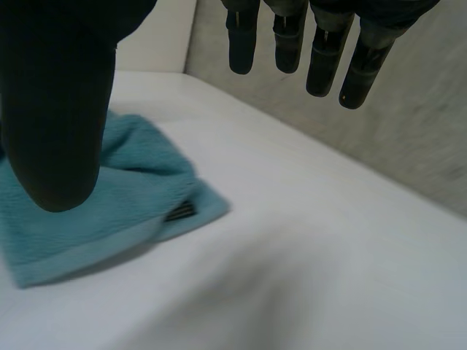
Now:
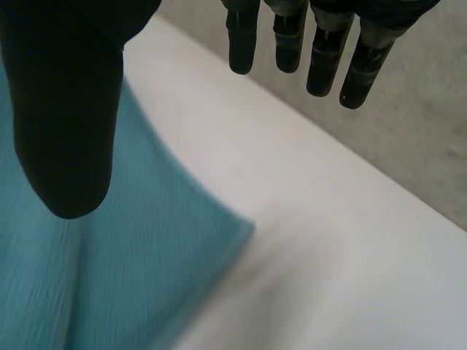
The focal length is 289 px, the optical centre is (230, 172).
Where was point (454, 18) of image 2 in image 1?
out of view
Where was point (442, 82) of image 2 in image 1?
out of view
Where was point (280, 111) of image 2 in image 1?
[361, 174]
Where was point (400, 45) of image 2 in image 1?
out of view
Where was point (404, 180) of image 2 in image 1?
out of view
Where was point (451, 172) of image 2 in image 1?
out of view
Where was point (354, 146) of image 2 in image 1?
[461, 210]
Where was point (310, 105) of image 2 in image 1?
[394, 165]
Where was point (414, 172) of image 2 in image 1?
out of view
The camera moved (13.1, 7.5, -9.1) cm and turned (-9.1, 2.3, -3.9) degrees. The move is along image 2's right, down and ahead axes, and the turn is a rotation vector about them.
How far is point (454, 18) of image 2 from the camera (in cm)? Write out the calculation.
In image 1: out of view, so can't triangulate
Estimated depth ≈ 48.8 cm
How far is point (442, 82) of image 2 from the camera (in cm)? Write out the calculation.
In image 1: out of view, so can't triangulate
Estimated depth ≈ 52.2 cm
